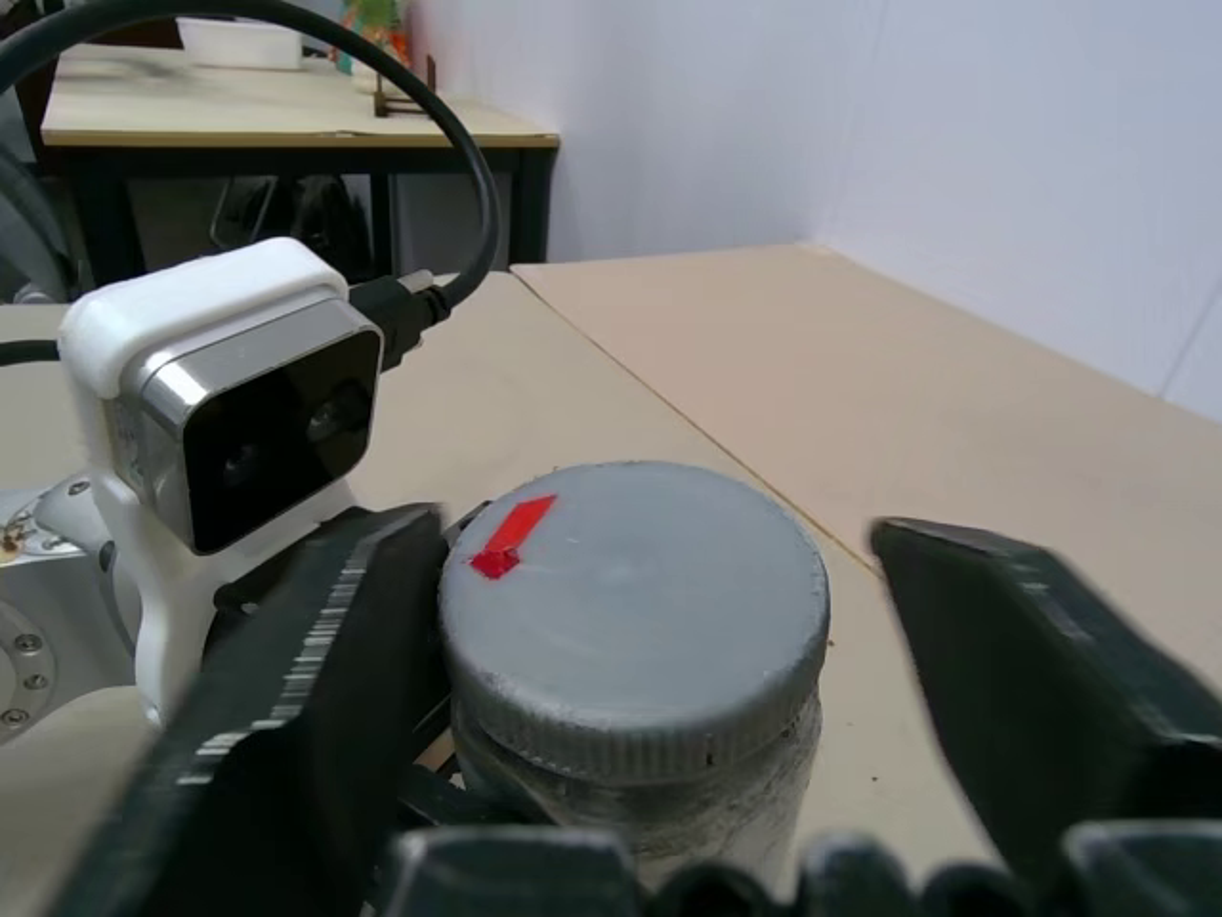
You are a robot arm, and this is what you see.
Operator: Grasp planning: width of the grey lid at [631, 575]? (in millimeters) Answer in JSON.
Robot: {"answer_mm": 43}
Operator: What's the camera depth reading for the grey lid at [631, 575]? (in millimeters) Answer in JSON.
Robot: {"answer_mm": 89}
